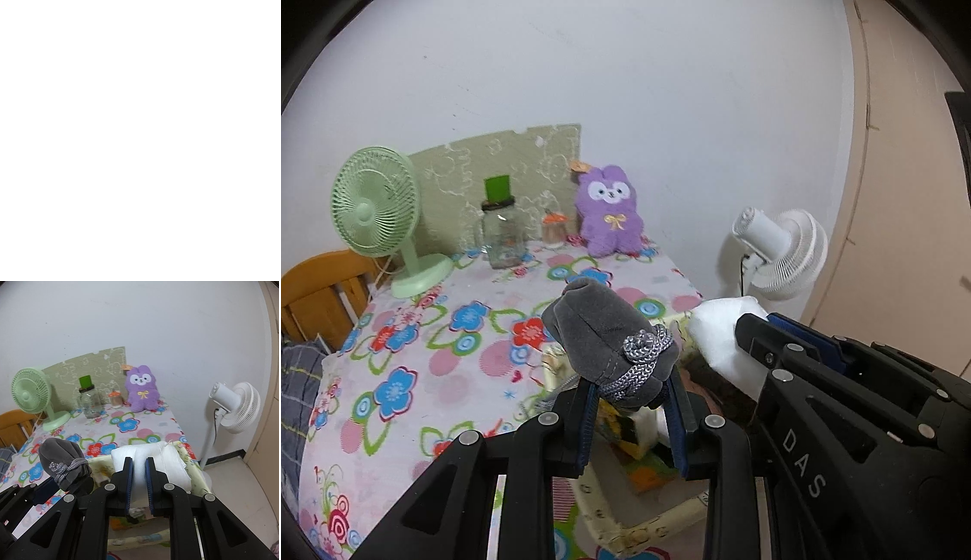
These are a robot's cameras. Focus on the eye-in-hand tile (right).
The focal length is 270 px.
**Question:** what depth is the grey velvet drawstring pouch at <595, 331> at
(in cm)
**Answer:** 9.1 centimetres

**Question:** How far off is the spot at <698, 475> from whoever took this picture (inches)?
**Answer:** 2.5 inches

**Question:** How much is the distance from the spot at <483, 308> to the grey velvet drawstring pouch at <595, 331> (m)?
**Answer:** 0.388 metres

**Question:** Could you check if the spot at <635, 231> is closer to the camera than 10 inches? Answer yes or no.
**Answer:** No

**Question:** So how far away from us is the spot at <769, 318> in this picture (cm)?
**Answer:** 13.6 centimetres

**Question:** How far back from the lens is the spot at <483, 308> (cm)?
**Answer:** 40.0 centimetres

